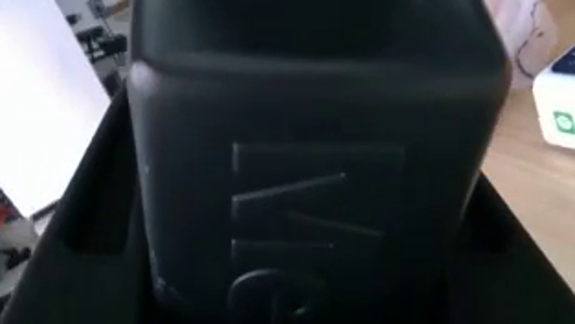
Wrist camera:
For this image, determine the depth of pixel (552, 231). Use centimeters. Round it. around 41 centimeters
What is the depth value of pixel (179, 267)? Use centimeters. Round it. around 7 centimeters
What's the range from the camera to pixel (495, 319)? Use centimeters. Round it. around 8 centimeters
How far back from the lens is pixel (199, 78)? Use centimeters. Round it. around 5 centimeters
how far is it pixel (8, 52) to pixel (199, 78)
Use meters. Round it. around 3.34 meters
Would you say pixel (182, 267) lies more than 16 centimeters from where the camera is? no
